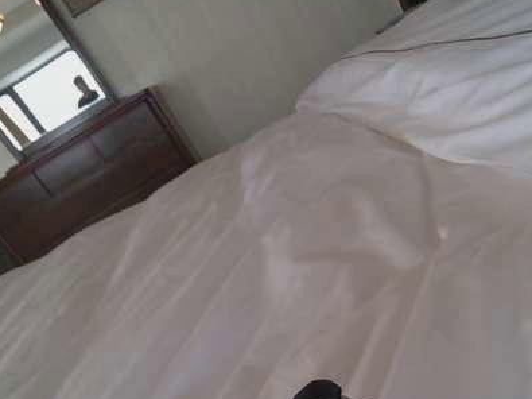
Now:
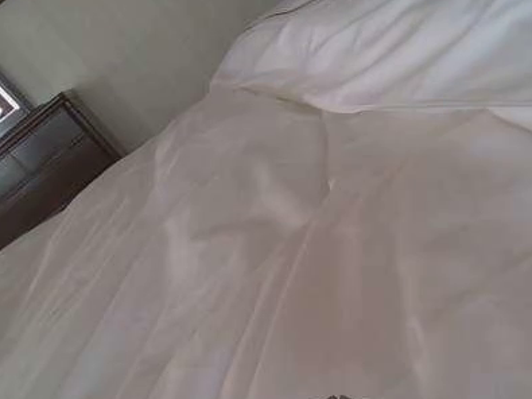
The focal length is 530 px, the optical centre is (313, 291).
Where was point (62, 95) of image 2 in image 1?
[147, 90]
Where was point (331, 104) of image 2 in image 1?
[438, 150]
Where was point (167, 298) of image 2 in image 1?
[268, 312]
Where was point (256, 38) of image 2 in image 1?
[357, 70]
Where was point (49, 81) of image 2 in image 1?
[135, 75]
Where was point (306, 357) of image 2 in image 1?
[429, 397]
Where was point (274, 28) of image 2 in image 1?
[379, 65]
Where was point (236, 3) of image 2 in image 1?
[322, 23]
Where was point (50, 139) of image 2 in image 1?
[129, 130]
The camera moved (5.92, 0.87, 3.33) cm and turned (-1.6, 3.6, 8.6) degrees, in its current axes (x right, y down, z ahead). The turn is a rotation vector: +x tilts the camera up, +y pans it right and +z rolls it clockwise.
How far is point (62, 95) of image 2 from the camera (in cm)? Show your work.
In image 1: (147, 90)
Lens distortion: small
With the camera's turn undone = (147, 90) rotated by (1.6, -3.6, -8.6) degrees = (77, 99)
Shift in x = 77 - 62 = 15 px
Pixels from centre = 77 - 313 = -236 px
Depth = (focal length × move right - pixels from centre × move ahead) / shift = (530 × 5.92 - (-236) × 3.33) / 15 = (3137.6 - (-785.88)) / 15 = 3923.48 / 15 = 261.6 cm
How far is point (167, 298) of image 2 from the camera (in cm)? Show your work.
In image 1: (268, 312)
Lens distortion: small
With the camera's turn undone = (268, 312) rotated by (1.6, -3.6, -8.6) degrees = (237, 306)
Shift in x = 237 - 167 = 70 px
Pixels from centre = 237 - 313 = -76 px
Depth = (focal length × move right - pixels from centre × move ahead) / shift = (530 × 5.92 - (-76) × 3.33) / 70 = (3137.6 - (-253.08)) / 70 = 3390.68 / 70 = 48.4 cm
